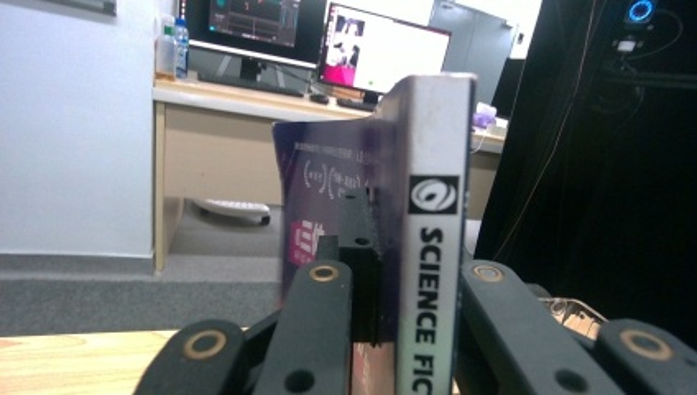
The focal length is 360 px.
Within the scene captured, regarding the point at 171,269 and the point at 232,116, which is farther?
the point at 171,269

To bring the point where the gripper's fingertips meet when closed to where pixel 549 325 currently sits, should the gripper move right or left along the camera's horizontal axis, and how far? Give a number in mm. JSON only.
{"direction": "right", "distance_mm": 24}

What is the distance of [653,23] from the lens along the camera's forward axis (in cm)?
112.4

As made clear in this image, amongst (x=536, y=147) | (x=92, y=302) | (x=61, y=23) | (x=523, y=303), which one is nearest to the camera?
(x=523, y=303)

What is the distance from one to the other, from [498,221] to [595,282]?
16.13 inches

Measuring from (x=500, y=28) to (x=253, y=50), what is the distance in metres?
1.727

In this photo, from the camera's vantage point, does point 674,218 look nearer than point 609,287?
Yes

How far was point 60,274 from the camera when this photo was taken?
1297mm

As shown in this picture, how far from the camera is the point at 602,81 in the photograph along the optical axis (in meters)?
1.245

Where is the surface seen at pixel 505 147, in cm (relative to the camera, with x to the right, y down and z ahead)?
(63.2, -20.4, 143.7)

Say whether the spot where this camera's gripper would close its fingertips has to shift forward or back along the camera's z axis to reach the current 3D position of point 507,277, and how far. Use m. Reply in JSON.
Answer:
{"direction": "back", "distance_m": 0.041}

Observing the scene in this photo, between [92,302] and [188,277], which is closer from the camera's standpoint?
[92,302]

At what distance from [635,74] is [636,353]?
1478 mm

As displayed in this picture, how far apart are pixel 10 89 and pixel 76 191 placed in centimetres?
34.8

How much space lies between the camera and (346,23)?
1627 millimetres

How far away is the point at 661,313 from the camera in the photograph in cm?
110.4

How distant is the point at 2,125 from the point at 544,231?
1956 mm

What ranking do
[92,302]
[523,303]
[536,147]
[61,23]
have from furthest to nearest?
[536,147] → [92,302] → [61,23] → [523,303]

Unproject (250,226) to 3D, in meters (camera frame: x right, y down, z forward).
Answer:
(-0.532, 0.154, 1.932)

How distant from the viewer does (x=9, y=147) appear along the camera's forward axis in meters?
1.113

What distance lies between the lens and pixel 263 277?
5.015 ft

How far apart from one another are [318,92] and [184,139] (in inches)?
27.93

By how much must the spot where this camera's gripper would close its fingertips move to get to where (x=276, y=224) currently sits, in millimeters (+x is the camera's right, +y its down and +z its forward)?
(-413, 143, 1890)

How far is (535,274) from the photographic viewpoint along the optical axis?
1.570 m

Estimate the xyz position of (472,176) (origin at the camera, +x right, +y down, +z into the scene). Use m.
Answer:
(0.582, -0.098, 1.678)

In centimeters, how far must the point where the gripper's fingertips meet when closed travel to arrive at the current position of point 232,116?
129.0

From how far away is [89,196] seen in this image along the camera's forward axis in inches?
48.61
